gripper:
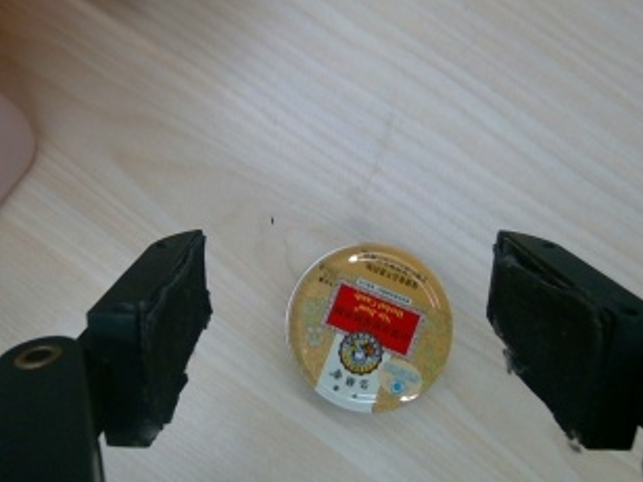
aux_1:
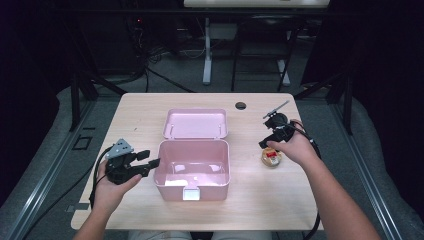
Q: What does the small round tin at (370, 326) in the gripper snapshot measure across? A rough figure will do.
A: 7 cm.
